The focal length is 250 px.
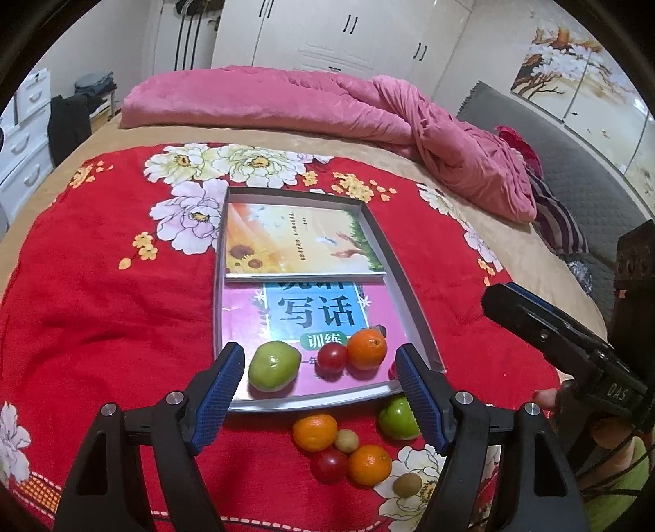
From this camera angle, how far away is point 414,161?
0.754 m

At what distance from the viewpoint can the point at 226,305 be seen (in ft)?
0.832

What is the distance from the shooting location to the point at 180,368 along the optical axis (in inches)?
7.86

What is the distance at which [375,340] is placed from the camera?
0.230 m

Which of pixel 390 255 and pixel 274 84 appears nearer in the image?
pixel 390 255

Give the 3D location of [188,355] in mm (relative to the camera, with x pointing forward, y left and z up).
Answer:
(211, 128, -72)

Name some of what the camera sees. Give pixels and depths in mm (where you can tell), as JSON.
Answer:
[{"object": "brownish fruit", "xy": [406, 485], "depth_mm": 172}, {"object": "red blanket", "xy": [102, 311]}]

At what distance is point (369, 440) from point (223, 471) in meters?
0.141

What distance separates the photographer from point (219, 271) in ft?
0.853

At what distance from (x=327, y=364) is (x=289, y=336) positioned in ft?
0.168

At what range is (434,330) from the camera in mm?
310

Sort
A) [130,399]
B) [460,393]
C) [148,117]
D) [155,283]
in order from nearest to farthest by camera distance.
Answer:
[460,393] < [130,399] < [155,283] < [148,117]

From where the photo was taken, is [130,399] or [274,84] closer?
[130,399]

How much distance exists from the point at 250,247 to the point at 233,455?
231 millimetres

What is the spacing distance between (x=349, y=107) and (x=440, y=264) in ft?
1.894

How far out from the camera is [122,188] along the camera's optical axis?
29.6cm

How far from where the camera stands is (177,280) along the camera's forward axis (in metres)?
0.245

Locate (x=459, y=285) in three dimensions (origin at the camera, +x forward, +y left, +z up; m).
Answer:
(0.380, -0.230, -0.008)
